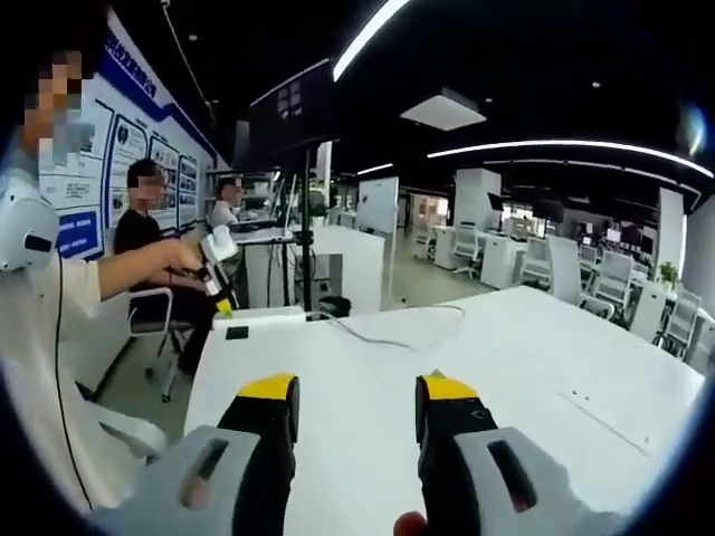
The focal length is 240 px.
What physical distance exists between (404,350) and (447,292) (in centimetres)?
277.2

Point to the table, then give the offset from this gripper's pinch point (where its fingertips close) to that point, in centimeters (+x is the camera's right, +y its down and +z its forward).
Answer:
(525, 356), offset (35.1, 12.7, 25.8)

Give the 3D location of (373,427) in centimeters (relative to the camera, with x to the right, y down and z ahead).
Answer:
(2.2, 20.4, 26.1)

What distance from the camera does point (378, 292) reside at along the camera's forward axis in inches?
87.51

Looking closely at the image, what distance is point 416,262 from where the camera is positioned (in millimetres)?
4553

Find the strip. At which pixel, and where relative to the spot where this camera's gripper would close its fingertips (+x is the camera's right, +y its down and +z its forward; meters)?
[266,317], offset (-0.219, 0.050, 0.379)

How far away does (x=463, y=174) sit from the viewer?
16.988 feet

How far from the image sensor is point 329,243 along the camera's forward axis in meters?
2.005

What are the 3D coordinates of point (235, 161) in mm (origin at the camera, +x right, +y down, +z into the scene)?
(-749, -682, 1195)

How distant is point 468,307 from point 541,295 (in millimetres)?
448

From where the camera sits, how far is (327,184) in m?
3.222

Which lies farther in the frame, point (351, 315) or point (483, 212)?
point (483, 212)

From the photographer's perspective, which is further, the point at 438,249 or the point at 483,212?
the point at 483,212

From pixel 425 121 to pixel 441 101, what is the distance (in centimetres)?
79.1

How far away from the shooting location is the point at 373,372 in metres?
0.375

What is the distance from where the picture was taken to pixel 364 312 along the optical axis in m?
2.221

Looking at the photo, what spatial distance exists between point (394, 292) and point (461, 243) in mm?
1603

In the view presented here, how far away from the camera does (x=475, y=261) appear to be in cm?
343.2

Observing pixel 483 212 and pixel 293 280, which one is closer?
pixel 293 280
